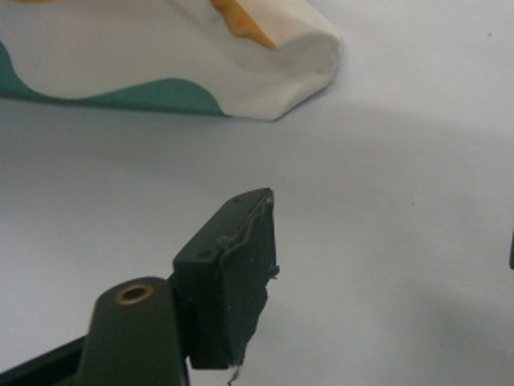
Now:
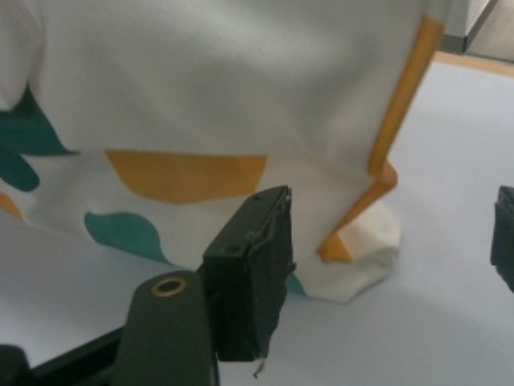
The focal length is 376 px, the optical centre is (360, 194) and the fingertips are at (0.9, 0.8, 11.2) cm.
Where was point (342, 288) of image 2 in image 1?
[269, 100]
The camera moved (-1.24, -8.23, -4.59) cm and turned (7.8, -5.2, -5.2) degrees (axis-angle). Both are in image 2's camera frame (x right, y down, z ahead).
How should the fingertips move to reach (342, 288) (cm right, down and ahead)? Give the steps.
In image 1: (269, 100)
Lens distortion: small
Without the rotation = (269, 100) rotated by (-7.8, 5.2, 5.2) degrees = (312, 148)
Parallax in y = 148 - 288 = -140 px
Pixels from centre = 148 - 194 = -46 px
Depth = (focal length * move down - pixels from centre * move ahead) / parallax = (376 * (-8.23) - (-46) * (-4.59)) / (-140) = (-3094.48 - 211.14) / (-140) = -3305.62 / (-140) = 23.6 cm
Right of the camera = (x - centre x) * depth / focal length = (342 - 360) * 23.6 / 376 = -1.1 cm
Down from the camera = (y - centre y) * depth / focal length = (288 - 194) * 23.6 / 376 = 5.9 cm
From the fingertips = (right, down, depth) - fingertips = (-1.1, 5.9, 23.6) - (0.9, 0.8, 11.2) = (-2.0, 5.1, 12.4) cm
Is that point where the fingertips would close? no
